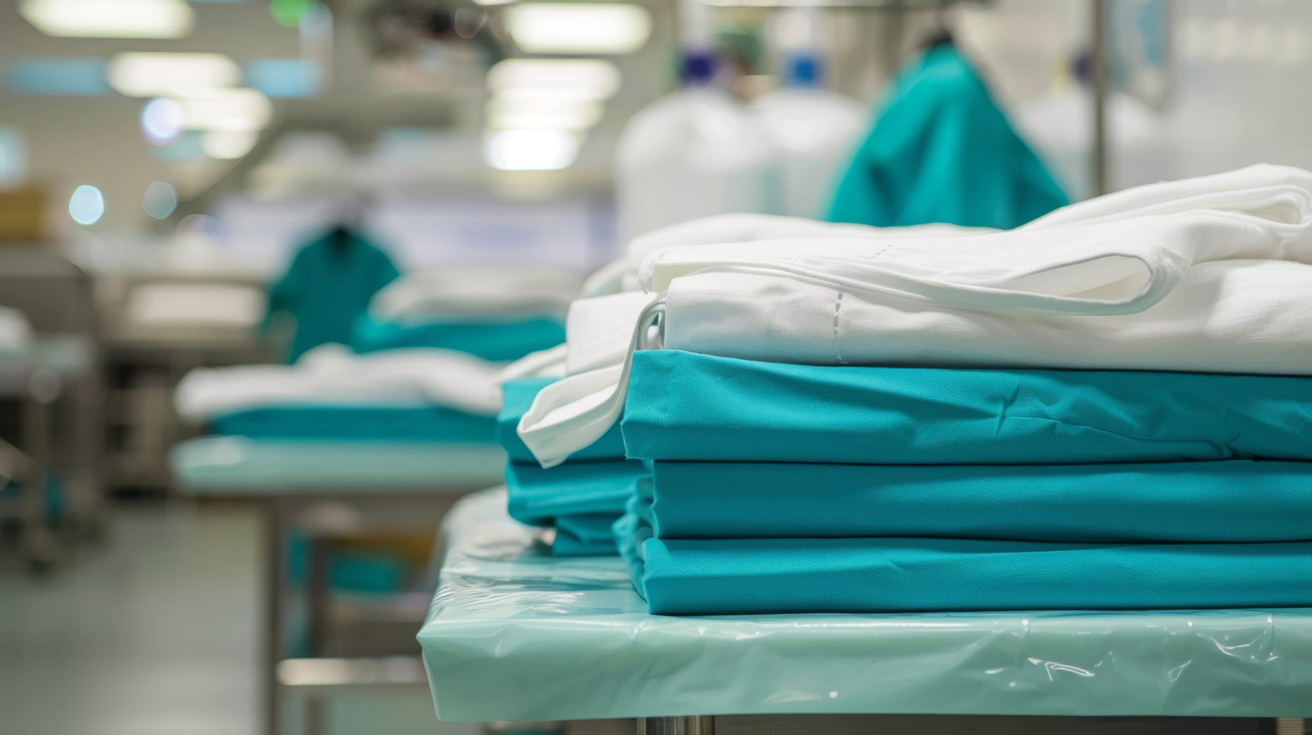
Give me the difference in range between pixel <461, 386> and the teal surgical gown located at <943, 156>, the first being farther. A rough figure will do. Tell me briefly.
Depth difference is 0.5 m.
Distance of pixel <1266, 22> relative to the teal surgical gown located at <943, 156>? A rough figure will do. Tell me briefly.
roughly 0.5 m
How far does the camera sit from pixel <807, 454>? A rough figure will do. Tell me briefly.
Close to 1.8 m.
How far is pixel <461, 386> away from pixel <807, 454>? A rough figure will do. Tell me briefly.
roughly 1.5 m
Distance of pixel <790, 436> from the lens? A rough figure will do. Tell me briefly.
It's roughly 1.8 m from the lens.
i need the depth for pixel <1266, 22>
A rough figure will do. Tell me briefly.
Depth: 2.5 m.
